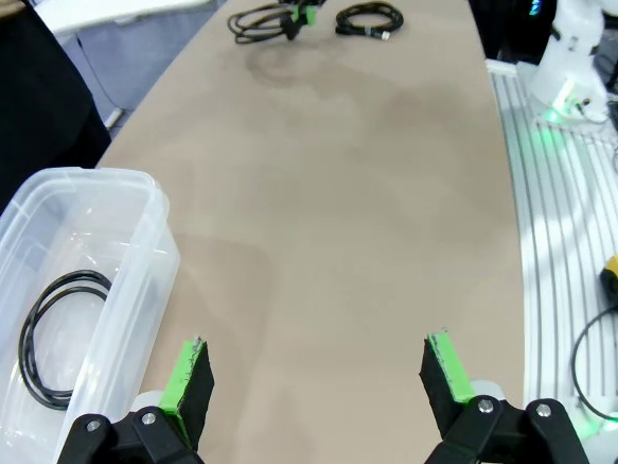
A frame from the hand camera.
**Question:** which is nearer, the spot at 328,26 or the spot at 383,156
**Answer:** the spot at 383,156

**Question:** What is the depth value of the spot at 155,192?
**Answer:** 33.1 cm

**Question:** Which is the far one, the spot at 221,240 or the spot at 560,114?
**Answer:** the spot at 560,114

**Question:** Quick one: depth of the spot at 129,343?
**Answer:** 30.9 cm

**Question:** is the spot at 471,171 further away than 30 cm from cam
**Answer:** yes

